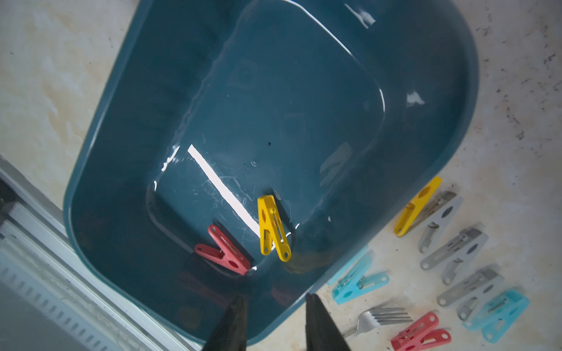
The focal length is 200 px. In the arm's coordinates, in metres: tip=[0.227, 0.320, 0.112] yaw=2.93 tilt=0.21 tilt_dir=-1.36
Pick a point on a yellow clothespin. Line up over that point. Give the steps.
Yellow clothespin: pixel (272, 232)
Where the gripper would land: (287, 212)
Error right in the picture ~ -0.012 m
Error up in the picture ~ -0.014 m
Picture right, in the arm's axes = (cos(yaw), sin(yaw)) = (cos(2.93), sin(2.93)) = (-0.978, 0.210)
Picture up, in the arm's axes = (-sin(yaw), cos(yaw)) = (-0.210, -0.978)
Move = error right * picture right + error up * picture up = -0.012 * (-0.978, 0.210) + (-0.014) * (-0.210, -0.978) = (0.015, 0.011) m
Goal = tip + move = (0.227, 0.320) + (0.015, 0.011) = (0.242, 0.331) m
Distance to move = sqrt(0.015**2 + 0.011**2) = 0.019 m
Already lined up (within 0.02 m)? 0.019 < 0.02, so yes
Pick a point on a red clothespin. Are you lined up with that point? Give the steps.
Red clothespin: pixel (229, 257)
Where the gripper would land: (287, 212)
Error right in the picture ~ -0.054 m
Error up in the picture ~ -0.042 m
Picture right, in the arm's axes = (cos(yaw), sin(yaw)) = (cos(2.93), sin(2.93)) = (-0.978, 0.210)
Picture up, in the arm's axes = (-sin(yaw), cos(yaw)) = (-0.210, -0.978)
Move = error right * picture right + error up * picture up = -0.054 * (-0.978, 0.210) + (-0.042) * (-0.210, -0.978) = (0.062, 0.030) m
Goal = tip + move = (0.227, 0.320) + (0.062, 0.030) = (0.289, 0.350) m
Distance to move = sqrt(0.062**2 + 0.030**2) = 0.069 m
Lined up (within 0.02 m)? 0.069 >= 0.02, so no
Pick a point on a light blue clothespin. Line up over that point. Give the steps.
Light blue clothespin: pixel (504, 309)
Where the gripper would land: (287, 212)
Error right in the picture ~ 0.212 m
Error up in the picture ~ -0.084 m
Picture right, in the arm's axes = (cos(yaw), sin(yaw)) = (cos(2.93), sin(2.93)) = (-0.978, 0.210)
Picture up, in the arm's axes = (-sin(yaw), cos(yaw)) = (-0.210, -0.978)
Move = error right * picture right + error up * picture up = 0.212 * (-0.978, 0.210) + (-0.084) * (-0.210, -0.978) = (-0.190, 0.127) m
Goal = tip + move = (0.227, 0.320) + (-0.190, 0.127) = (0.037, 0.447) m
Distance to move = sqrt((-0.190)**2 + 0.127**2) = 0.229 m
Already lined up (within 0.02 m)? 0.229 >= 0.02, so no
